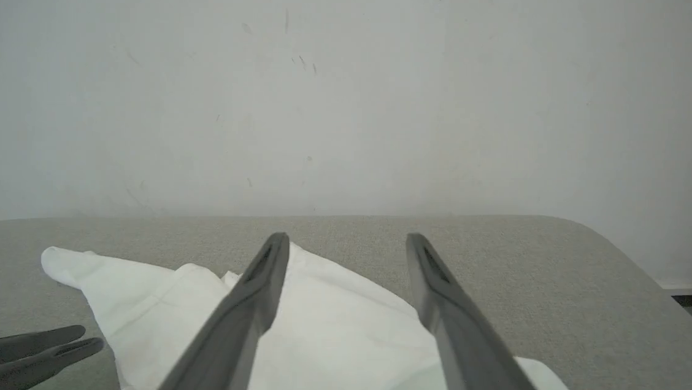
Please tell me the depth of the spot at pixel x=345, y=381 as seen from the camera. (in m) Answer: From the viewpoint of this photo, the spot at pixel x=345, y=381 is 0.205m away.
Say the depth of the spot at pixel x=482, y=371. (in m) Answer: The photo places the spot at pixel x=482, y=371 at a depth of 0.059m.
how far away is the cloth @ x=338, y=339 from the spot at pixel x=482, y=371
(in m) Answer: The Euclidean distance from the spot at pixel x=482, y=371 to the cloth @ x=338, y=339 measures 0.197m.
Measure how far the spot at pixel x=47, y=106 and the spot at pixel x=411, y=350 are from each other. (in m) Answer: From the spot at pixel x=47, y=106 to the spot at pixel x=411, y=350 it is 0.756m.
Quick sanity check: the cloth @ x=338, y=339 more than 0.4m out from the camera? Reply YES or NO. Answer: NO
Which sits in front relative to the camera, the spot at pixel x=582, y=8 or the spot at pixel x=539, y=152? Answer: Looking at the spot at pixel x=582, y=8 and the spot at pixel x=539, y=152, the camera sits closer to the spot at pixel x=582, y=8.
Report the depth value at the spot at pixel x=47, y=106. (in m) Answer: In camera coordinates, the spot at pixel x=47, y=106 has a depth of 0.570m.
